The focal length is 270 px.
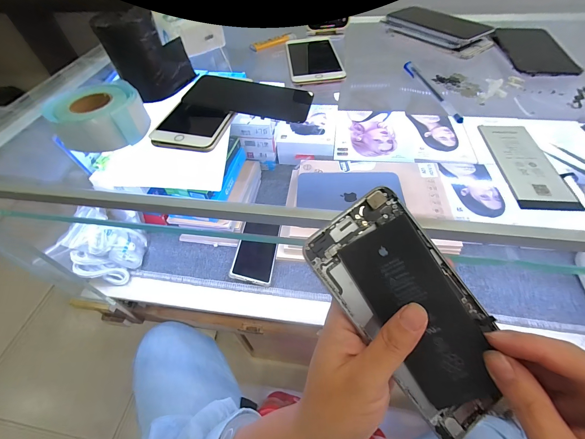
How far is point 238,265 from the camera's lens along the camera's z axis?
1.596 feet

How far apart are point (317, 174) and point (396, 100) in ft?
1.217

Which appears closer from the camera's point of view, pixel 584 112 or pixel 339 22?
pixel 584 112

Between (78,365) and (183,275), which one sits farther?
(78,365)

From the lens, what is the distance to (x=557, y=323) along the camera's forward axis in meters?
0.423

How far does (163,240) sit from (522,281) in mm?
680

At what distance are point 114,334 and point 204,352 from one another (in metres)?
0.984

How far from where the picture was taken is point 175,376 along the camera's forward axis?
1.505 feet

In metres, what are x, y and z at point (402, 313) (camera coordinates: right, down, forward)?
(0.065, 0.055, 0.159)

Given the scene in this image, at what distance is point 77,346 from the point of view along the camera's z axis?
46.12 inches

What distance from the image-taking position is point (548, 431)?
0.135 m

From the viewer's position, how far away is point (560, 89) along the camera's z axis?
33.0 centimetres

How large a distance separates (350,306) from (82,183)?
567 mm

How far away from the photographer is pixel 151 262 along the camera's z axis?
0.534m

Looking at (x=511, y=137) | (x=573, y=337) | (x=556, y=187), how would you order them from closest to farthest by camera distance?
1. (x=556, y=187)
2. (x=511, y=137)
3. (x=573, y=337)

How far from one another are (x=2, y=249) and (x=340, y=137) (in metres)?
0.638

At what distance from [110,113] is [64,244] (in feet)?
0.958

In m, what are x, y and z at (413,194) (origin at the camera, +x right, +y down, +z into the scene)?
(0.225, -0.046, 0.500)

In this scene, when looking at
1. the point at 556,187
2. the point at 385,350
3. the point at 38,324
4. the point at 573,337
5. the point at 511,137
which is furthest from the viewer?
the point at 38,324

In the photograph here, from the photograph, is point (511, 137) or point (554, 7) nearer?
point (511, 137)

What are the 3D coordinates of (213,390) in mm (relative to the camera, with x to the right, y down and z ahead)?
(-135, 291, 462)

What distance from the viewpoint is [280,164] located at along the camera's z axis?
2.251ft

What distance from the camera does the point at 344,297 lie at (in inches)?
7.09
